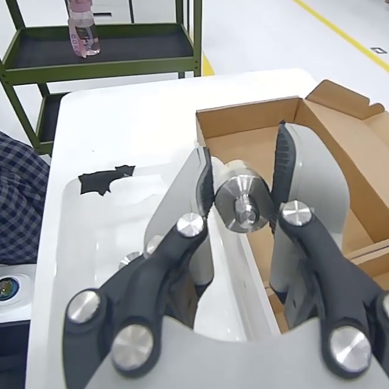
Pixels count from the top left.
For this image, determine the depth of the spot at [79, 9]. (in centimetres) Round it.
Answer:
The depth is 104 centimetres.
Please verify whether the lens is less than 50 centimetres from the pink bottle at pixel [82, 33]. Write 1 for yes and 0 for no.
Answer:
0
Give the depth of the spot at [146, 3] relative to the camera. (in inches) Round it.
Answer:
I'd estimate 74 inches.
